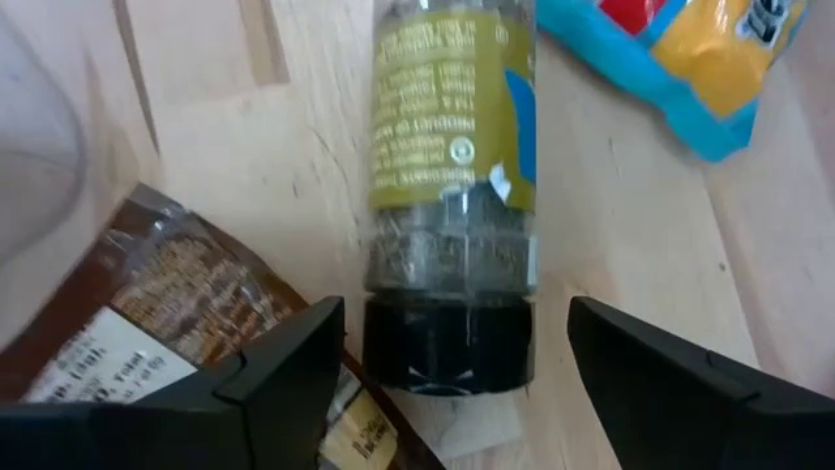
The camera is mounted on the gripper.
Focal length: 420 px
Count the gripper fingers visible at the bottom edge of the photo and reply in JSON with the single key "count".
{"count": 2}
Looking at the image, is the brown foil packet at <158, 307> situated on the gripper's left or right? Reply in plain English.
The brown foil packet at <158, 307>? left.
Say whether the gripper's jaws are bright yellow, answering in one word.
No
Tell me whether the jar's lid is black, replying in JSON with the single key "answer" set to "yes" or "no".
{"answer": "yes"}
